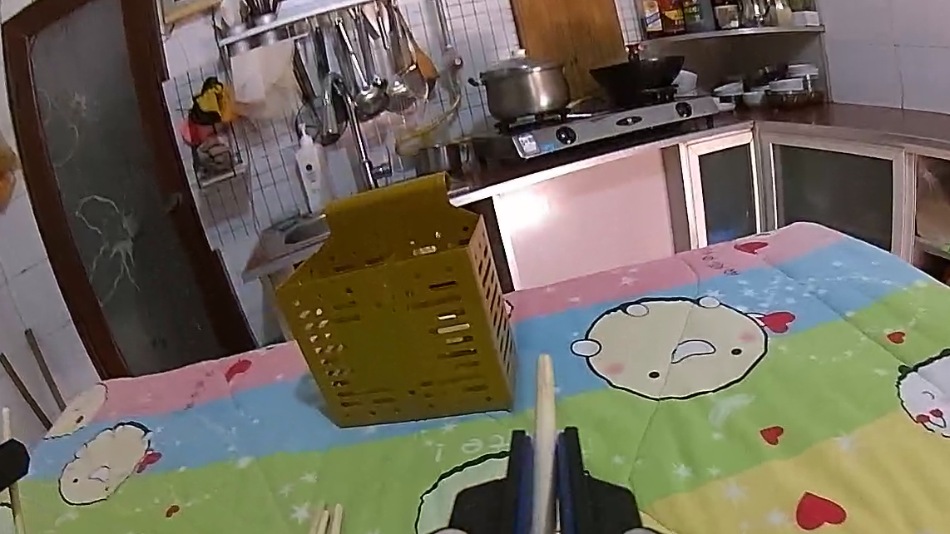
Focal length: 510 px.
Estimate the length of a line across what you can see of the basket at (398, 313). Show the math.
Physical size ≈ 18.5 cm
Edge pixels: (363, 193), (421, 419)
Size in pixels = √((421 − 363)² + (419 − 193)²) = 233 px
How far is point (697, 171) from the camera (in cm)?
145.2
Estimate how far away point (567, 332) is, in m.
0.443
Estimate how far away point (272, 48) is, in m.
1.213
